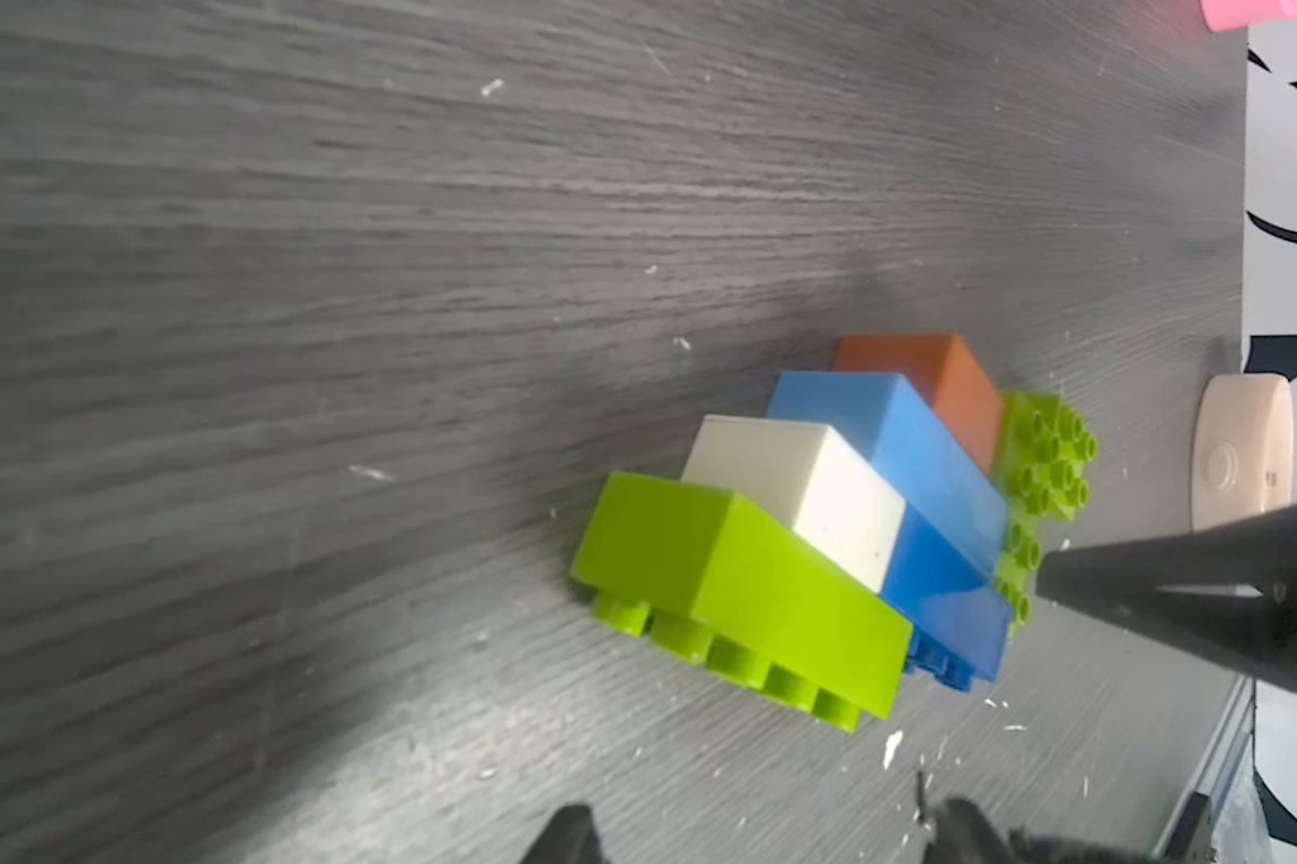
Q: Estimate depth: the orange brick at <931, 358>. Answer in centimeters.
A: Somewhere near 16.2 cm.
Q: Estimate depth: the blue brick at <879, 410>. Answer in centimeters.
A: Somewhere near 13.9 cm.
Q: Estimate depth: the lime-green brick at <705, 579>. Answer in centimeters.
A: Somewhere near 10.6 cm.
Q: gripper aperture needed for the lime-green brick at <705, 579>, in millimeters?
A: About 23 mm.
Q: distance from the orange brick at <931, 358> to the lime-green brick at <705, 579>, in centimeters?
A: Around 7.9 cm, point to point.
